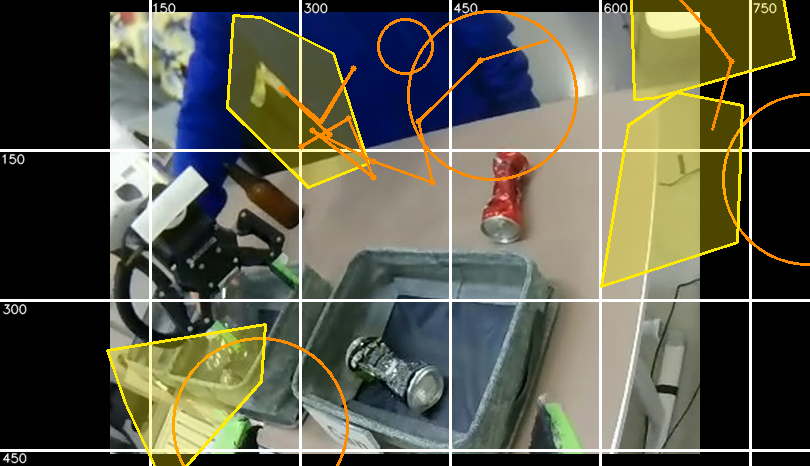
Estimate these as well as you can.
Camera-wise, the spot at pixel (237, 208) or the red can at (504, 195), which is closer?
red can at (504, 195)

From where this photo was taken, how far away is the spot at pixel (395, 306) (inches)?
27.9

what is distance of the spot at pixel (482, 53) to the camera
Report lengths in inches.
33.8

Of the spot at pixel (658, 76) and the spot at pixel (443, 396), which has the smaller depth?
spot at pixel (443, 396)

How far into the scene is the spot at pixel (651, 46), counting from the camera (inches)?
81.1

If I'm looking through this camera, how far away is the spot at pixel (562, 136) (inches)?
28.2

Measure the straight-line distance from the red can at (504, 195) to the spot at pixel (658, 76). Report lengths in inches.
68.0

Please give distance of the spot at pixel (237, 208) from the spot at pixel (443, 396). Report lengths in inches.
34.1

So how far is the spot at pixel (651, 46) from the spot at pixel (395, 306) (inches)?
79.6

